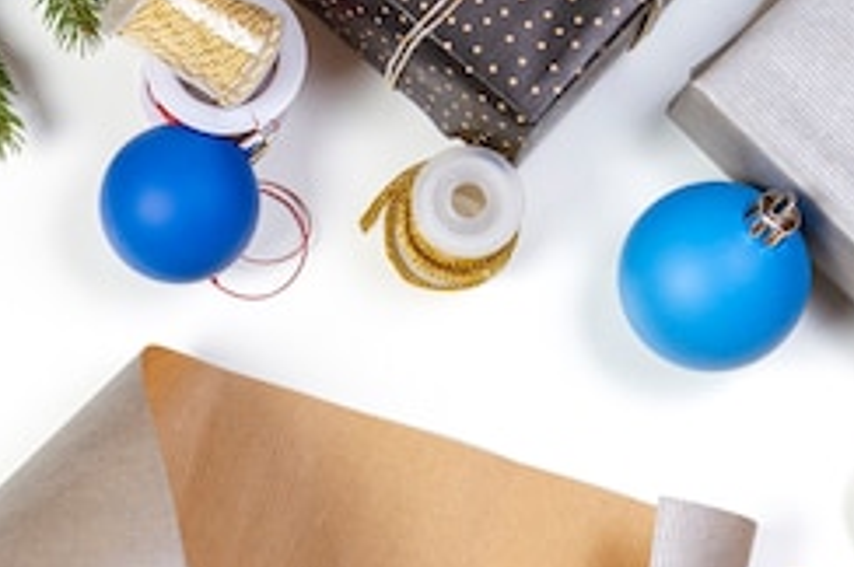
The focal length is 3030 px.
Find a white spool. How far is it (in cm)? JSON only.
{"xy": [253, 106], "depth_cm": 110.3}
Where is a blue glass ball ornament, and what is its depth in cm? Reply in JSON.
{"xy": [715, 274], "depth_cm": 108.2}
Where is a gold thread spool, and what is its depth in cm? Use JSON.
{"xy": [194, 26], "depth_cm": 106.8}
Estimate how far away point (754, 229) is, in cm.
108.2
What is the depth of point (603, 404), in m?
1.145
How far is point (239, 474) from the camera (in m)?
1.106
